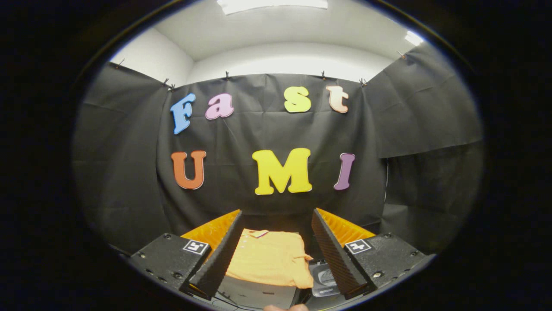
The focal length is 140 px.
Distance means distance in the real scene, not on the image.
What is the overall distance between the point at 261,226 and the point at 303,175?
0.49 metres

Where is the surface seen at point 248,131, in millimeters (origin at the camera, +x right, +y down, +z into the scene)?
(-198, -182, 849)

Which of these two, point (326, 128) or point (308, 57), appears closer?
point (326, 128)

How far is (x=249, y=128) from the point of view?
0.85 m

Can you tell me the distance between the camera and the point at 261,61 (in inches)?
41.83

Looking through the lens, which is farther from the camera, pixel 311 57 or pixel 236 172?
pixel 311 57

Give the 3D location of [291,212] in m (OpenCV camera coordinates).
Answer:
(0.073, 0.409, 0.828)

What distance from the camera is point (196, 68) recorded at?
110.2 cm

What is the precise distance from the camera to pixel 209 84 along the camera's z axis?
2.863ft

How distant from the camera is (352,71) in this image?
40.69 inches

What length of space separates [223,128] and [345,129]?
839 millimetres

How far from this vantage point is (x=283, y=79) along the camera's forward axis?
909 millimetres

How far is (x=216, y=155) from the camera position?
0.84m

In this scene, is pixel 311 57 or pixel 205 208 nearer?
pixel 205 208

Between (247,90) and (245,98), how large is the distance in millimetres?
91

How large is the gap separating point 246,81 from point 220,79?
240 mm

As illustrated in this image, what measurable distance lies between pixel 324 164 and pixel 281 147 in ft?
0.98

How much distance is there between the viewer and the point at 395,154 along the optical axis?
2.222ft

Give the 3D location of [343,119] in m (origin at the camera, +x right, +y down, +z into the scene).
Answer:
(0.463, -0.318, 0.898)

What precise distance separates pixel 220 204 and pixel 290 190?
0.48 m

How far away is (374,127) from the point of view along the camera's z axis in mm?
877
